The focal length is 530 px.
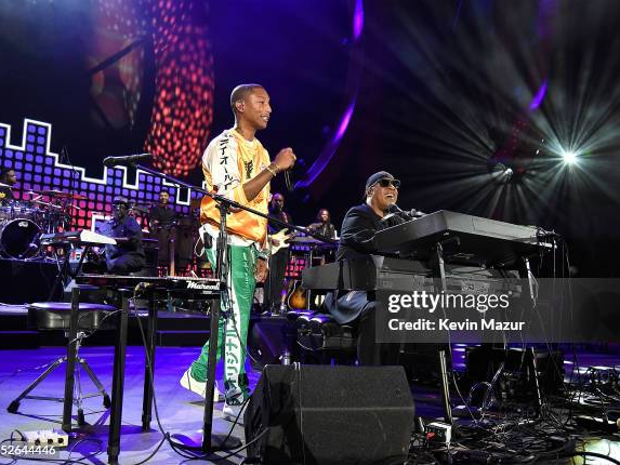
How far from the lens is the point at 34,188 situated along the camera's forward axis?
1009 centimetres

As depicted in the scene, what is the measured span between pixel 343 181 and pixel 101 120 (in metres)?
5.67

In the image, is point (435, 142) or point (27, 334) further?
point (435, 142)

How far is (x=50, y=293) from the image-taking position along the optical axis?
8.25 m

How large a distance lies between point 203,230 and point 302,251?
697cm

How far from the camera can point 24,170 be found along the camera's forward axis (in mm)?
9975

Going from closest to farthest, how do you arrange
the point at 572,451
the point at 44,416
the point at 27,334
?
1. the point at 572,451
2. the point at 44,416
3. the point at 27,334

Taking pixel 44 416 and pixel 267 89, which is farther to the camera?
pixel 267 89

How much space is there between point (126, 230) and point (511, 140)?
852 cm

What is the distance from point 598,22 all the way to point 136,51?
30.2 ft

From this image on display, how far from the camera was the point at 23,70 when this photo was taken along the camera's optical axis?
33.5ft

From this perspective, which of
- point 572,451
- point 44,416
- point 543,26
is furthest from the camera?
point 543,26

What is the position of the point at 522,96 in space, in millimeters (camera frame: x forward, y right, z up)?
(11021, 4442, 2844)

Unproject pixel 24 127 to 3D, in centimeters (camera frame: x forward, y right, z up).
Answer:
(1000, -537, 198)

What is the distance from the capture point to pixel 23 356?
18.5ft

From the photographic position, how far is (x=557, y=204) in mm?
12193

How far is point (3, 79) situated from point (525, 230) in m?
10.2

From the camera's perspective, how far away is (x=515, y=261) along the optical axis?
328 cm

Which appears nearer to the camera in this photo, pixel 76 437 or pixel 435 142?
pixel 76 437

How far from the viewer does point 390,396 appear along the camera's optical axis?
2129mm

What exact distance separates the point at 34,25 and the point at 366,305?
10.1 meters

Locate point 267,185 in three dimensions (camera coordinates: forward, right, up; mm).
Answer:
(3384, -270, 301)

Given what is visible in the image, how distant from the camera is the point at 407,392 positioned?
85.6 inches
